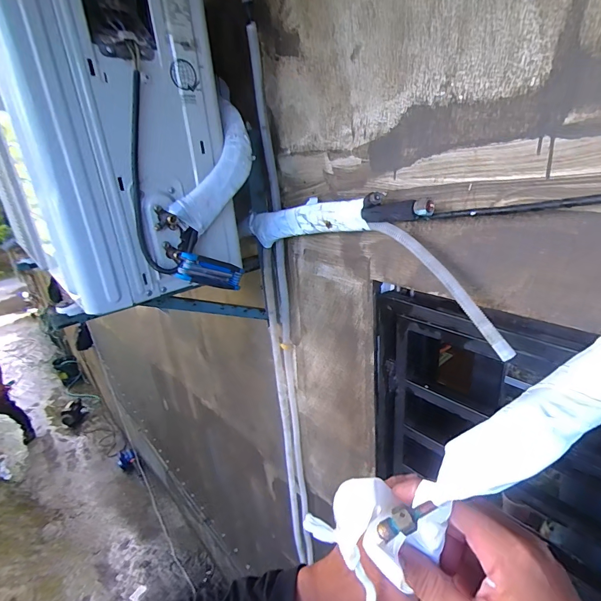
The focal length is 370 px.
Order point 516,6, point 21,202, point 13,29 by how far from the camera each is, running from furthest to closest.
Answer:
point 21,202 > point 13,29 > point 516,6

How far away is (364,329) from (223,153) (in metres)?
0.423

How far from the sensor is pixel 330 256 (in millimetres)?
743

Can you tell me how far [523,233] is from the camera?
468 mm

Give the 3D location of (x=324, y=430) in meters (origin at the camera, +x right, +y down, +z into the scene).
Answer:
(0.063, 0.345, 0.968)

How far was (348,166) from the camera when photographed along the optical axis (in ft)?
2.088

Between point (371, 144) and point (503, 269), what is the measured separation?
28.0 cm

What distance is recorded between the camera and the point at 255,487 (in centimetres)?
159.8

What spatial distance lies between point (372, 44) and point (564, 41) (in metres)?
0.255

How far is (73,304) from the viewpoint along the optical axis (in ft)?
2.097

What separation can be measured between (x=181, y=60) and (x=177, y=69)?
0.015 metres

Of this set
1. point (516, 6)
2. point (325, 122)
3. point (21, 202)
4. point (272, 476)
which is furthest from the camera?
point (272, 476)

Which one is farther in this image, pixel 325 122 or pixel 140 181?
pixel 325 122

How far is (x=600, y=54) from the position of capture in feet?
1.184

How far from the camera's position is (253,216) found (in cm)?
80.8

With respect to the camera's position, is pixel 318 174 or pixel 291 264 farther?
pixel 291 264

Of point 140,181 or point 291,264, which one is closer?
point 140,181

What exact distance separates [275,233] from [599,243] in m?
0.533

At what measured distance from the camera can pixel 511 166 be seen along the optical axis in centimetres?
45.2

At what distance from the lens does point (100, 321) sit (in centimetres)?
256.6

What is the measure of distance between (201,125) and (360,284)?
1.301 ft

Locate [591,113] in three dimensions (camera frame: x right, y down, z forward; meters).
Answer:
(0.302, -0.194, 0.380)

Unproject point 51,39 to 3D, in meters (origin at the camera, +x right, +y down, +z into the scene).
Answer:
(-0.317, -0.332, 0.465)
